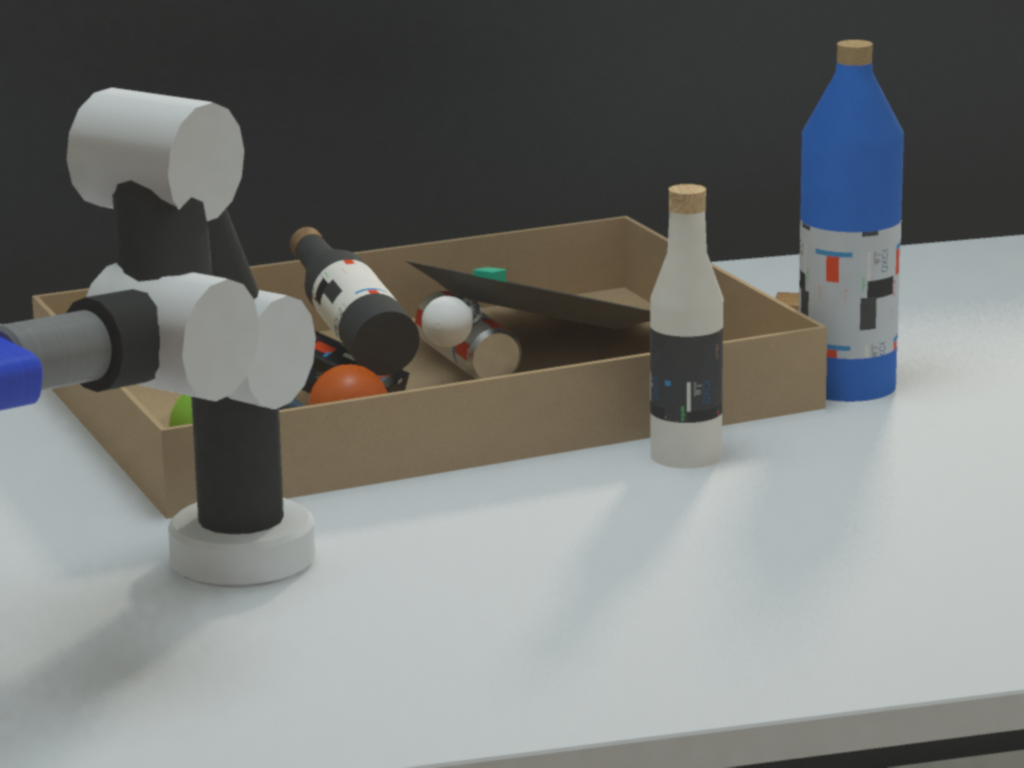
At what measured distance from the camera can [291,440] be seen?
230.0 centimetres

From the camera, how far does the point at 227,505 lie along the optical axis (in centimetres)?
214.1

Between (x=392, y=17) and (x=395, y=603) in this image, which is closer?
(x=395, y=603)

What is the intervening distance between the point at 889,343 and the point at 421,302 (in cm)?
44.1

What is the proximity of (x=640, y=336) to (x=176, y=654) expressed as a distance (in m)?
0.790

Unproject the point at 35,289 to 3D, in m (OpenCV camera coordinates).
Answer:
(-0.494, -0.098, 2.962)

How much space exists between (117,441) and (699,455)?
0.485 metres

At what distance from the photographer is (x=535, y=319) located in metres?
2.746

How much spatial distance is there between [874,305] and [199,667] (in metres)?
0.770

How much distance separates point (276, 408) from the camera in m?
2.116

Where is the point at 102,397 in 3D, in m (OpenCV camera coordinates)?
(-0.346, 0.011, 2.411)

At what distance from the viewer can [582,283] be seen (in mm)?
2820

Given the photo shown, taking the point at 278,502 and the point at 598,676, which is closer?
the point at 598,676

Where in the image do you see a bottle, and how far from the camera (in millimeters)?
[853,228], 2464 millimeters

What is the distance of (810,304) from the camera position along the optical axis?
8.223 ft

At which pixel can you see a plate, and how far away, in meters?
[536, 299], 2.526 meters

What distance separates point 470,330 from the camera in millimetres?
2511

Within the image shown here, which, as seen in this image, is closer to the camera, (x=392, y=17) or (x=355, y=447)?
(x=355, y=447)

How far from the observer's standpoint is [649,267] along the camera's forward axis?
2.780 metres
